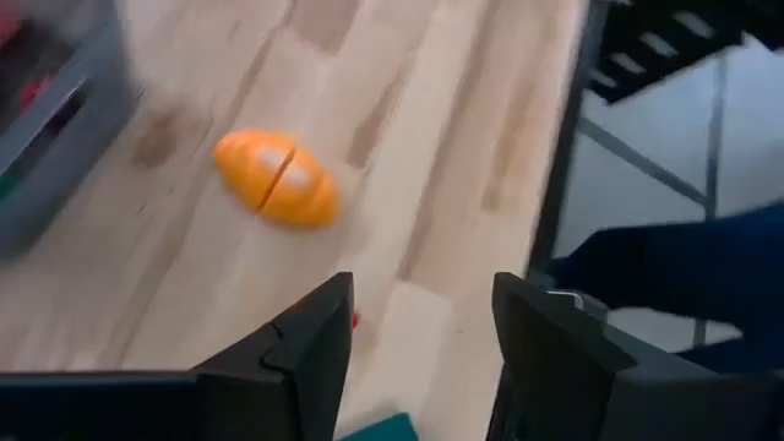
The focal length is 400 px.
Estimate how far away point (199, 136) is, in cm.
22.3
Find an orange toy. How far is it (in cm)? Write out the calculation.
Pixel: (276, 177)
Edges: (232, 134), (322, 224)
Size in the image = sqrt((322 - 232)^2 + (224 - 134)^2) = 127 px
True size ≈ 6.9 cm
Distance from the camera = focal length * true size / size in the image = 400 * 6.9 / 127 = 21.7 cm
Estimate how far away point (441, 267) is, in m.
0.268
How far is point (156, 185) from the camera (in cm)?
21.2
